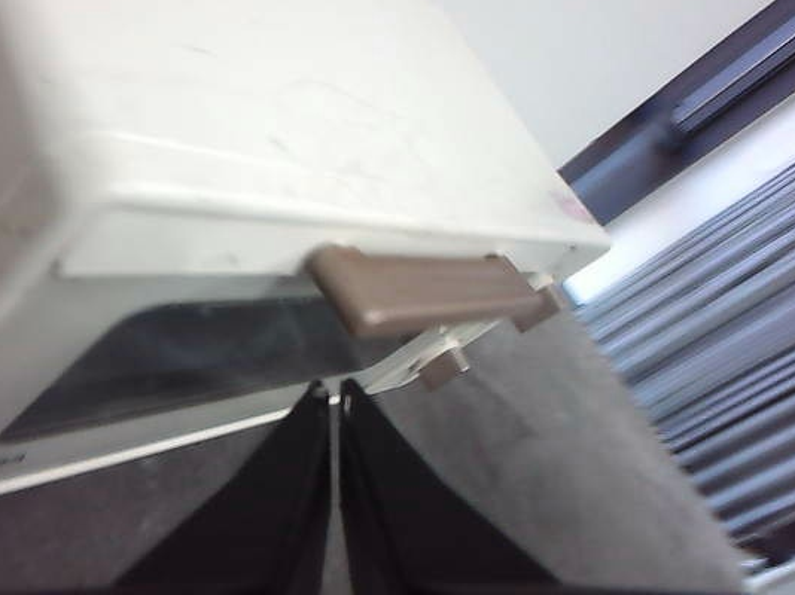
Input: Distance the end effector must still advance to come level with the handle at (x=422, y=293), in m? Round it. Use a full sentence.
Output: Along where the gripper points, the separation between its tips and the handle at (x=422, y=293) is 0.08m.
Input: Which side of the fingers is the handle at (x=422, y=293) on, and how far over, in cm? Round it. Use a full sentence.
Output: The TCP must translate sideways to align with the handle at (x=422, y=293), by 3cm to the right.
